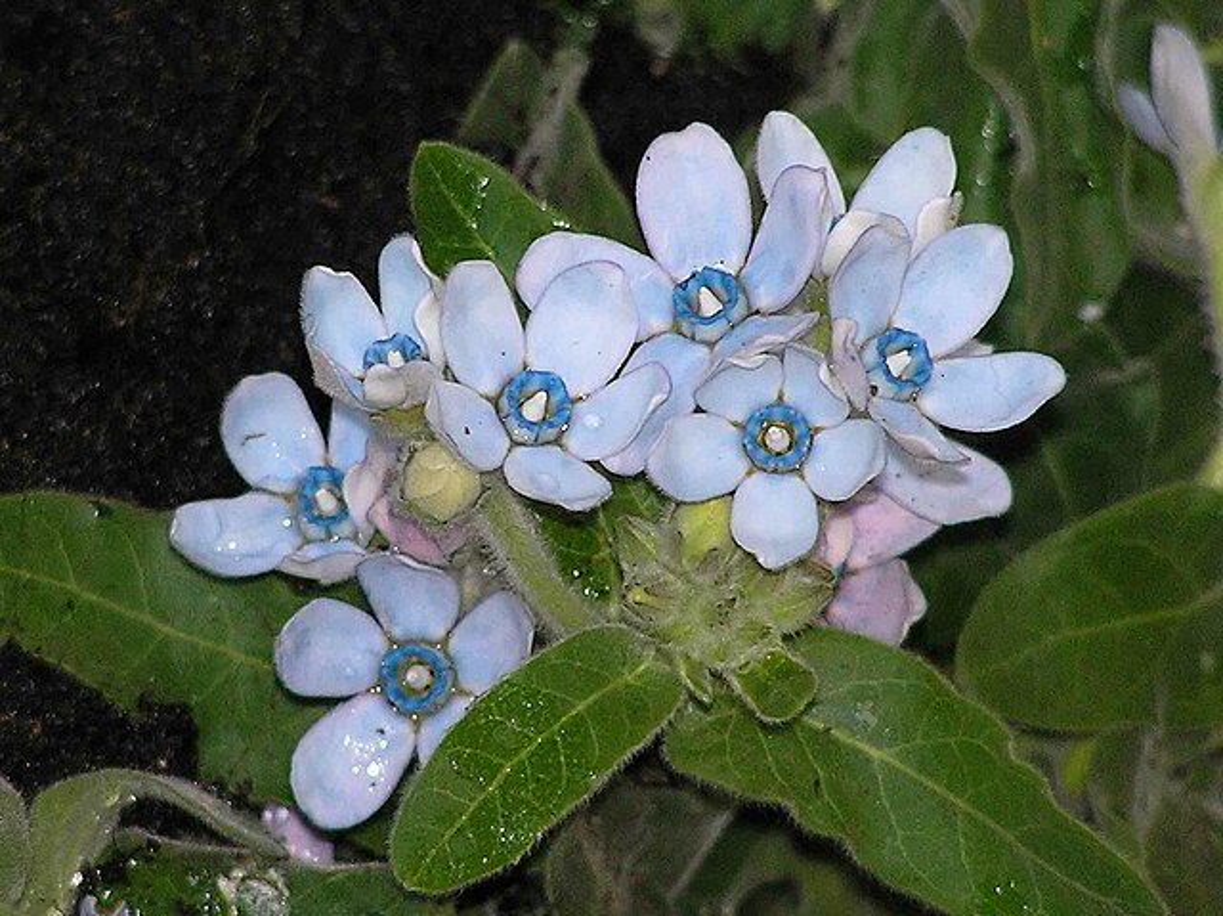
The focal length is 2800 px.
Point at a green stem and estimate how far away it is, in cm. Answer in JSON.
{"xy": [532, 563], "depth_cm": 27.9}
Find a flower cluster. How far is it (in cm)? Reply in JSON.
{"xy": [606, 396], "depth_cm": 26.9}
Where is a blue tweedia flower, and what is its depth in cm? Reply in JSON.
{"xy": [700, 266], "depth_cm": 27.9}
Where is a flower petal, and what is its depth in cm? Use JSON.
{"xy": [599, 249], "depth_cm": 27.5}
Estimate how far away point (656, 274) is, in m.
0.279
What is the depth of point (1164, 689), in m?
0.316
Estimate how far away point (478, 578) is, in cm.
29.3
